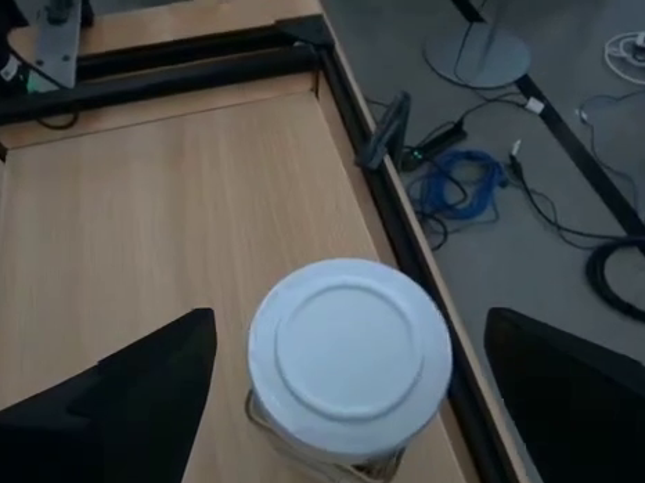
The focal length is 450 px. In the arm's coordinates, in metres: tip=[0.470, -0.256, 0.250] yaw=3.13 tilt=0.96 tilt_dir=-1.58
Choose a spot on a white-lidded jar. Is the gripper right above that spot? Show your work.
White-lidded jar: pixel (349, 353)
Spot straight below the gripper: (351, 328)
Gap right in the image ≈ -0.001 m
Gap up in the image ≈ -0.009 m
Image right, in the arm's axes = (cos(yaw), sin(yaw)) = (cos(3.13), sin(3.13)) = (-1.000, 0.012)
Image up, in the arm's axes = (-sin(yaw), cos(yaw)) = (-0.012, -1.000)
Move = gap right * image right + gap up * image up = -0.001 * (-1.000, 0.012) + (-0.009) * (-0.012, -1.000) = (0.001, 0.009) m
Target = tip + move = (0.470, -0.256) + (0.001, 0.009) = (0.471, -0.247) m
Distance to move = sqrt(0.001^2 + 0.009^2) = 0.009 m
Lined up (within 0.02 m)? 0.009 < 0.02, so yes
